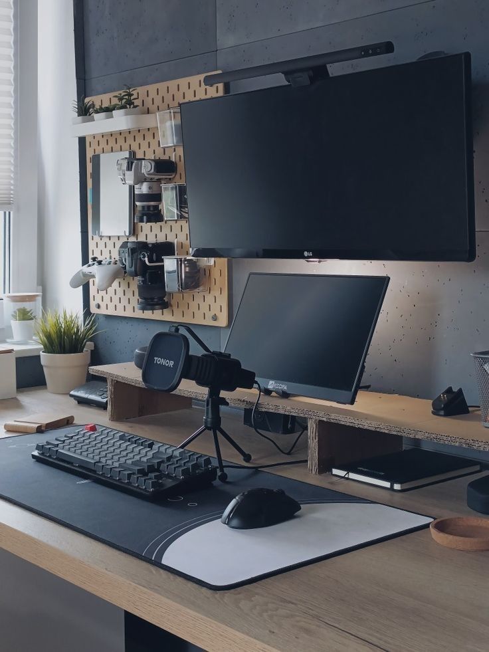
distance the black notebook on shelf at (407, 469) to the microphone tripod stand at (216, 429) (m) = 0.34
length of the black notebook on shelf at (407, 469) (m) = 0.26
